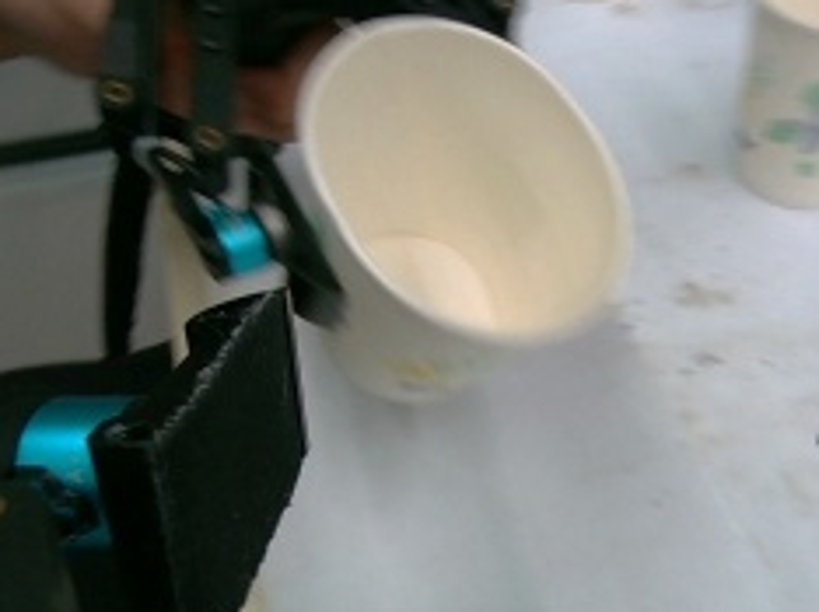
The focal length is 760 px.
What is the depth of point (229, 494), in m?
0.085
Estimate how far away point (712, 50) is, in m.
0.391
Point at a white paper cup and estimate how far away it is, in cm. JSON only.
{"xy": [470, 218], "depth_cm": 21.5}
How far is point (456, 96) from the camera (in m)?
0.198
